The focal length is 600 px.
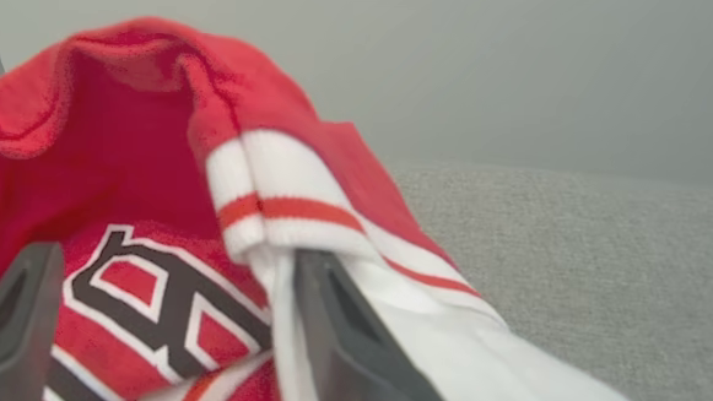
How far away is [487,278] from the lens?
30.0cm

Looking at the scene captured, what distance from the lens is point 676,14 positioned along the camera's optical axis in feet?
1.811

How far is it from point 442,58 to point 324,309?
538mm

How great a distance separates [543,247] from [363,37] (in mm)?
340

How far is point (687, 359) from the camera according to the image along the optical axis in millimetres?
266

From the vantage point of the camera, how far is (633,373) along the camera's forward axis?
259mm

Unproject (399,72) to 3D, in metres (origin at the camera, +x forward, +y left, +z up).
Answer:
(0.615, -0.038, 0.123)

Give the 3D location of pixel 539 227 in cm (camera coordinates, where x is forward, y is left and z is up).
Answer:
(33.5, -8.8, -1.4)

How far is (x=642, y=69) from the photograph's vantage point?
58.3 cm

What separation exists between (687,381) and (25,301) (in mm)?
249

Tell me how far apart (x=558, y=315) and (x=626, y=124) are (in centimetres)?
38.3

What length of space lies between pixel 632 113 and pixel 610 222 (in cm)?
30.2

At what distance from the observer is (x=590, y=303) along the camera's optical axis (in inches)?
11.39

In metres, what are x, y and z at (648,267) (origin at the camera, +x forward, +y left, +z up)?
(0.311, -0.128, -0.031)

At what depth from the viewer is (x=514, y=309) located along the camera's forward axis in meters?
0.284

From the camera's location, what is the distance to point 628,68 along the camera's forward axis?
22.97 inches

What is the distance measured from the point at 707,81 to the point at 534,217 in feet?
1.064

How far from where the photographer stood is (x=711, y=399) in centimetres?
25.1
